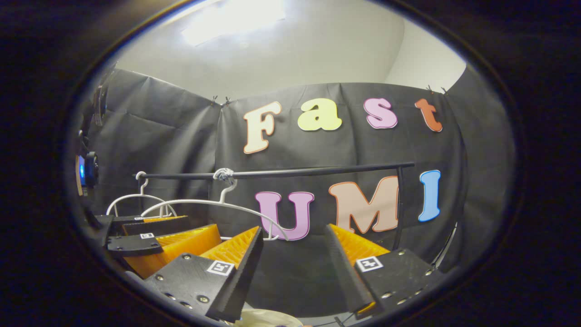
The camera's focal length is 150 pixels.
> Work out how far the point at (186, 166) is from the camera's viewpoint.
66.5 centimeters.
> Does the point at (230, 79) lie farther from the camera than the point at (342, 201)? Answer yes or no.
Yes.
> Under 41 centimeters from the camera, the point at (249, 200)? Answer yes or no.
No.
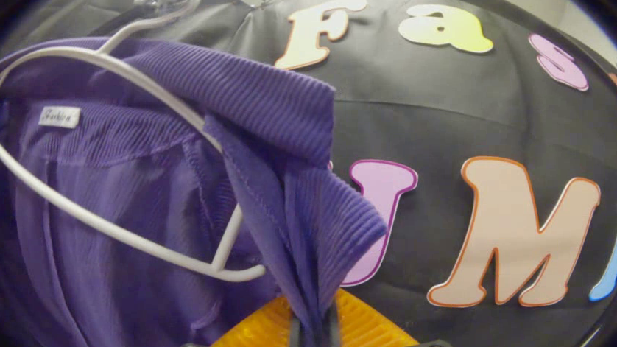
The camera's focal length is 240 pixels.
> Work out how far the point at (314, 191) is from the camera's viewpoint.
10.5 centimeters.
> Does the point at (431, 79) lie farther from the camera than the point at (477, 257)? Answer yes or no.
Yes.
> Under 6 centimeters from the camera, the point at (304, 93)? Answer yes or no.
No.
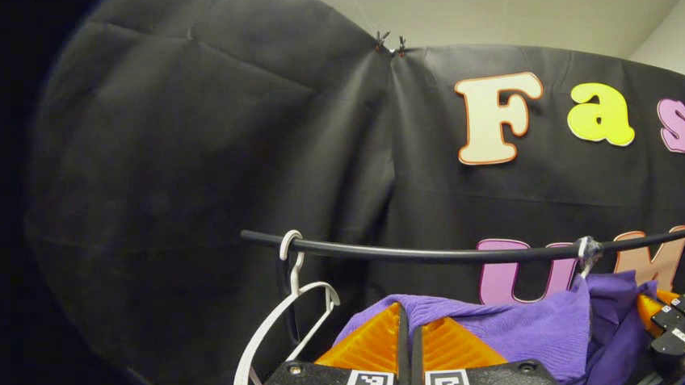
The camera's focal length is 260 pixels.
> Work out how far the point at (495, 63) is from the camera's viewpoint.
61.5 centimeters.
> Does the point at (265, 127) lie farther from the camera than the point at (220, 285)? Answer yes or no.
Yes.
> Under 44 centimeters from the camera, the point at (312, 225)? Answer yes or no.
No.
